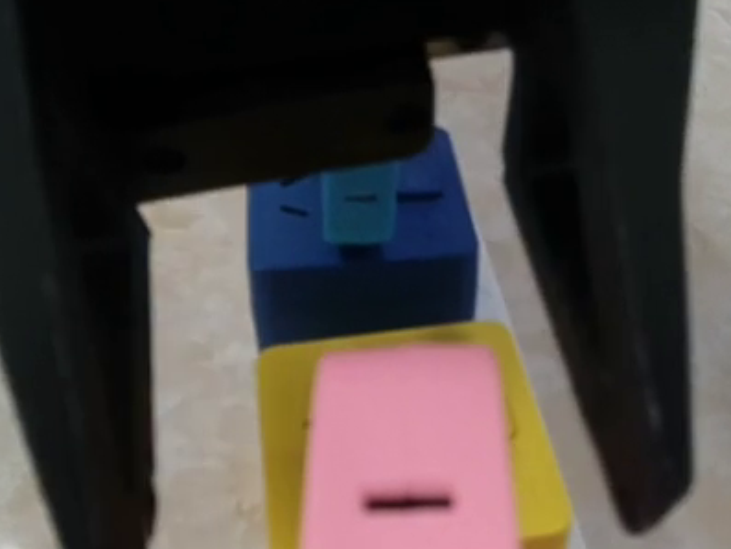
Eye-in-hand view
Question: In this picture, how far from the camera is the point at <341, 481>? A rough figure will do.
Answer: 8 cm

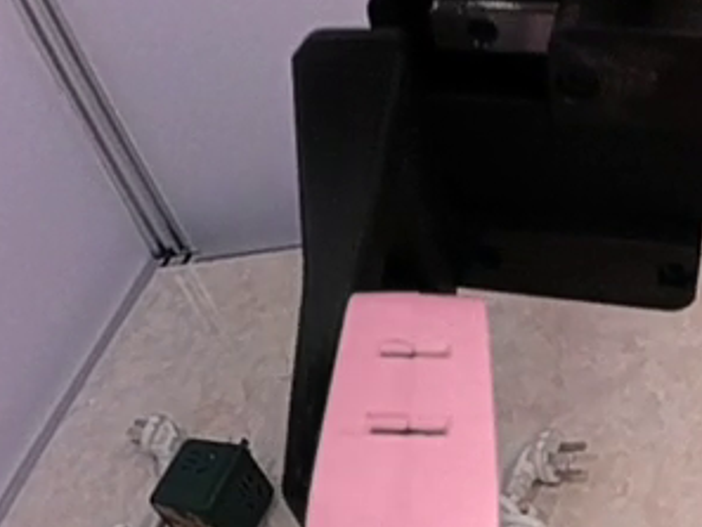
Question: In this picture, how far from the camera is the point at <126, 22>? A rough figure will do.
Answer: 81 cm

